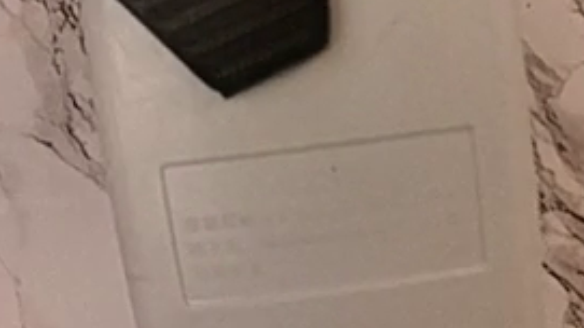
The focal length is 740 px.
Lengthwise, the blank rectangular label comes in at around thirty-seven millimetres.
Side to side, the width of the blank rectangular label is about eighteen millimetres.
